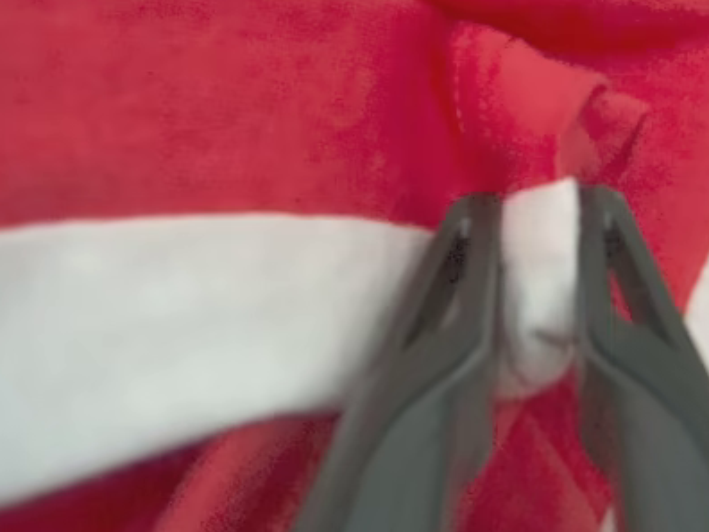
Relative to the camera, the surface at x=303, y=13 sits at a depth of ten centimetres.
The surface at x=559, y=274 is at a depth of nine centimetres.
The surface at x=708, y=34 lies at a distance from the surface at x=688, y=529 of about seven centimetres.
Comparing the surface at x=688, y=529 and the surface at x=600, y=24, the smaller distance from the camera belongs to the surface at x=688, y=529.
